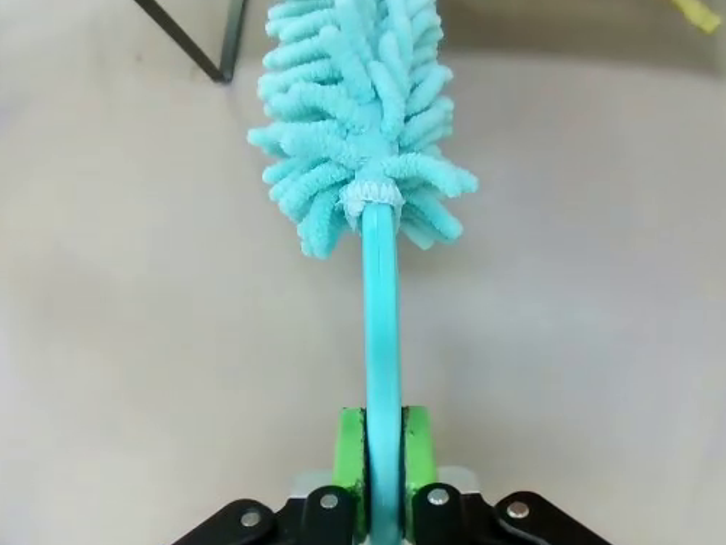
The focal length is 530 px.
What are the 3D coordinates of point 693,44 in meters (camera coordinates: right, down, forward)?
(0.216, -0.149, 0.275)

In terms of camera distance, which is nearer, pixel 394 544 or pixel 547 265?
pixel 394 544

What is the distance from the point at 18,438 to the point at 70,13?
1.358 ft

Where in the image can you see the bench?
[144, 2]

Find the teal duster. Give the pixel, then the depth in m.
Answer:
(352, 100), 0.152 m

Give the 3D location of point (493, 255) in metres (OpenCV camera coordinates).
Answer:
(0.075, -0.010, 0.297)

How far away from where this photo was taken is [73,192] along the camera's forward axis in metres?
0.40

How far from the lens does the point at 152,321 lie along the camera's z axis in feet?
1.16

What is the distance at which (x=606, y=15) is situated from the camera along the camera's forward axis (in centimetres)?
29.4

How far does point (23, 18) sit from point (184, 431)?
491 millimetres

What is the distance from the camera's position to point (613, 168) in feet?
0.93

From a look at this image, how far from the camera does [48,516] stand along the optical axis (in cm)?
36.1

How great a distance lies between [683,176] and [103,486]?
1.486ft

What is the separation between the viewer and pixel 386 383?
0.13 metres

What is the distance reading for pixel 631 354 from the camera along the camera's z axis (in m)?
0.27

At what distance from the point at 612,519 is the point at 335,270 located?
0.22 meters

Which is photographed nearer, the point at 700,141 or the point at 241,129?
the point at 700,141

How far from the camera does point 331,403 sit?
12.27 inches

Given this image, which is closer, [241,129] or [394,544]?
[394,544]
